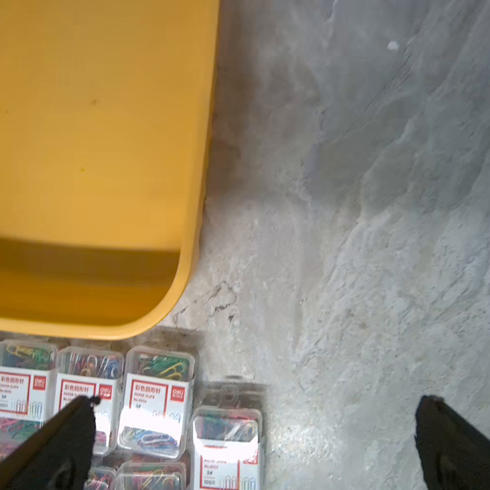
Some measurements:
What's the depth of the yellow storage box at 27,195 in this frame?
28 cm
How far must I translate sideways so my jaws align with the yellow storage box at 27,195?
20 cm to the left
